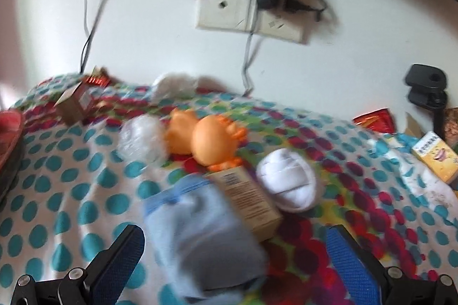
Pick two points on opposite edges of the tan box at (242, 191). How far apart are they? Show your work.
Actual size ≈ 6.6 cm
Opposite edges: (225, 169), (274, 232)
Size in the image = √((274 - 225)² + (232 - 169)²) = 80 px
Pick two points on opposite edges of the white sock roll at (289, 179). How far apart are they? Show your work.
Actual size ≈ 5.9 cm
Opposite edges: (269, 153), (311, 208)
Size in the image = √((311 - 269)² + (208 - 153)²) = 69 px
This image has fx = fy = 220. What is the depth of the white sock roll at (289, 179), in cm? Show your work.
Depth = focal length × actual size / size in the image = 220 × 5.9 / 69 = 18.8 cm
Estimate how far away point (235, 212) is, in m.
0.14
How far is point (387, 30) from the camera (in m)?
0.24
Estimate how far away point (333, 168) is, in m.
0.25
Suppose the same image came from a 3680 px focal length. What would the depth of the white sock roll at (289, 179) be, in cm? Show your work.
Depth = focal length × actual size / size in the image = 3680 × 5.9 / 69 = 314.7 cm
